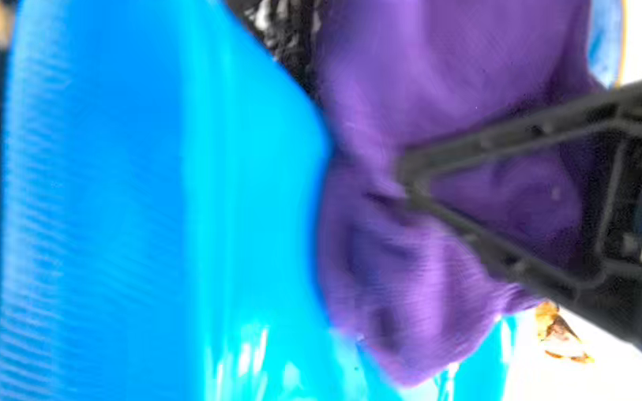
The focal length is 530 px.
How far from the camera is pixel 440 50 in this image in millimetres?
154

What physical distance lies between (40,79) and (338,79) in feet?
0.271

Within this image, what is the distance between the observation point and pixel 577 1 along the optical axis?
166 millimetres

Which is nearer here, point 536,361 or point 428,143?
point 428,143

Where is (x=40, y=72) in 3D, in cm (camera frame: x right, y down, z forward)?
(-4.8, -2.1, 8.5)

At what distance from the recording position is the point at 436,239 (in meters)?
0.159

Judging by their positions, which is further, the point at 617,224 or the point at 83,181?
the point at 617,224

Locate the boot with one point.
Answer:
[125,212]

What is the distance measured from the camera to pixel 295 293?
14.8 cm

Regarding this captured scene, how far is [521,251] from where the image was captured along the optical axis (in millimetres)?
157

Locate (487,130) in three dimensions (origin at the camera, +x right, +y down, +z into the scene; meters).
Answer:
(0.042, -0.016, 0.156)

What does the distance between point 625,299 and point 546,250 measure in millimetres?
21

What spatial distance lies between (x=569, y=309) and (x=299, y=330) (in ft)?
0.245

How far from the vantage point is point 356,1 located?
0.150 metres

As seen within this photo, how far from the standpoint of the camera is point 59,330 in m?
0.087

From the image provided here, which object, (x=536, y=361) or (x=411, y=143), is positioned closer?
(x=411, y=143)

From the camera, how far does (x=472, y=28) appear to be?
0.157 metres
